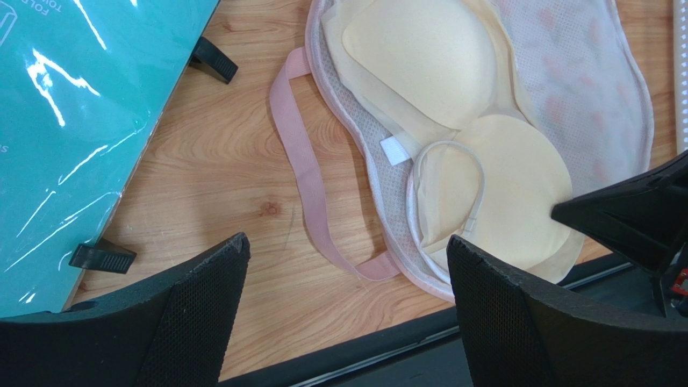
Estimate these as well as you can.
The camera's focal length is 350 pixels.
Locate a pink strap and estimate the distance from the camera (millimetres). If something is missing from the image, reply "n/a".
(303, 174), 275 mm
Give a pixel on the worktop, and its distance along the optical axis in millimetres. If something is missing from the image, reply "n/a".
(218, 153), 256 mm
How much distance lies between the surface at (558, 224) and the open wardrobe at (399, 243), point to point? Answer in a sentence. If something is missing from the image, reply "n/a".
n/a
